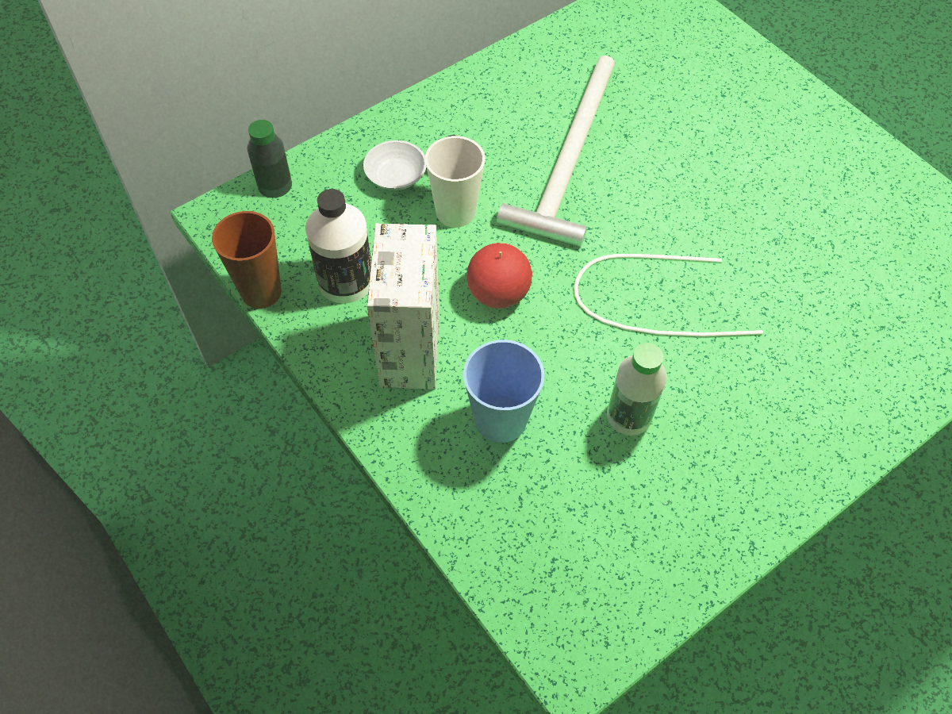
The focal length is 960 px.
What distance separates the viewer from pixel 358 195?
4.070 ft

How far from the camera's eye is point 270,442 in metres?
1.755

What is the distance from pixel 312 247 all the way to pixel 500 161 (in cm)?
32.0

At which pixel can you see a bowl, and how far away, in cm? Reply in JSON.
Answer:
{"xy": [394, 165], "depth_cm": 126.2}

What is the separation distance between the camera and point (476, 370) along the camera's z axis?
40.39 inches

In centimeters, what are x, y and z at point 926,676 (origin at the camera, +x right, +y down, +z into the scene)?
(72.7, 51.6, 155.4)

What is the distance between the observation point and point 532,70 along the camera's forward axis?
53.56 inches

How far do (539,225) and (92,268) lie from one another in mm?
1143

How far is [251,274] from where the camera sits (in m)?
1.079

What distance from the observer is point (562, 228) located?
1.185 meters

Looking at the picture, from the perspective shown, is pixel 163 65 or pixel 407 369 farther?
pixel 163 65

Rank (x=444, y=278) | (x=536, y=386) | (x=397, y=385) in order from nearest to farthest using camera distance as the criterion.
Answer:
(x=536, y=386)
(x=397, y=385)
(x=444, y=278)

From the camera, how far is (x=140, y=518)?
1678 millimetres

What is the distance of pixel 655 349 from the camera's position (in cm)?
97.3

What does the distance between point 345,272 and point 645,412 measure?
37.3cm

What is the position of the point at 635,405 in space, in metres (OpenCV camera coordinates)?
(0.167, 0.051, 1.010)

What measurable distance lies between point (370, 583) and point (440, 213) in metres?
0.715
